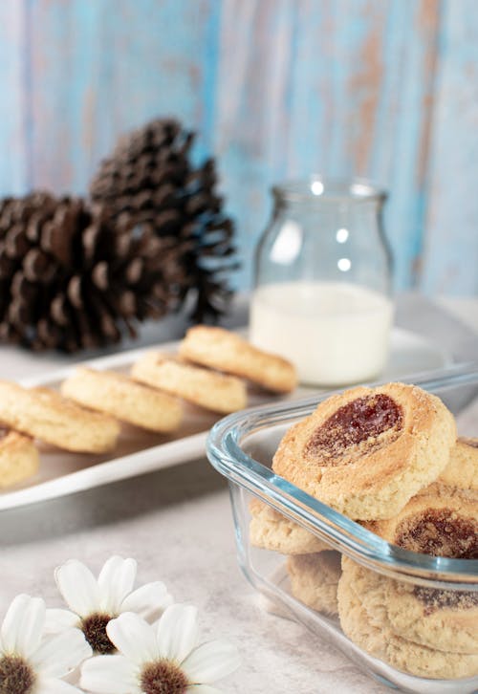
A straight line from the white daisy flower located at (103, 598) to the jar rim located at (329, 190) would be 27.1 cm long.
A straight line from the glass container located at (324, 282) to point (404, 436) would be 21.7 cm long.
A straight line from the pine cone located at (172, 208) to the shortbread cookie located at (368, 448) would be 32.2 cm long.
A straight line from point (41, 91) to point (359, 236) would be 37.0 cm long.
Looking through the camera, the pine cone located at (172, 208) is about 73.7 cm away.
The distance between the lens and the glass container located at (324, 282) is 64.8 cm.
